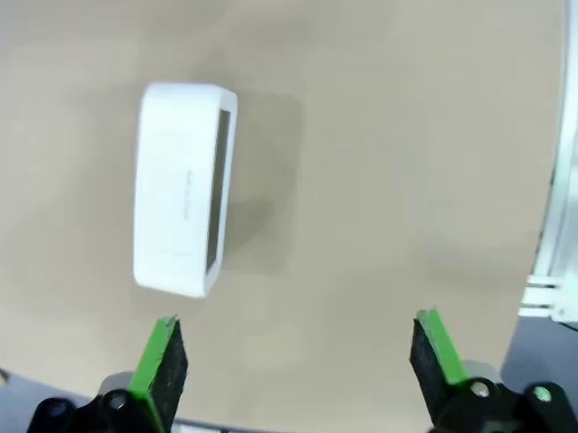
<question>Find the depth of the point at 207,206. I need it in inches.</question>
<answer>9.5</answer>
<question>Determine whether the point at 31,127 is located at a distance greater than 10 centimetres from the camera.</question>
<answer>yes</answer>
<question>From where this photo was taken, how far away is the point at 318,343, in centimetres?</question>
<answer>33.5</answer>
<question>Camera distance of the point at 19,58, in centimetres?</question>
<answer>28.7</answer>
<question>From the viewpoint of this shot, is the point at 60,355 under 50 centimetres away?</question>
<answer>yes</answer>
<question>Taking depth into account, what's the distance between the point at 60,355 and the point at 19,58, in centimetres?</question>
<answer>28.4</answer>
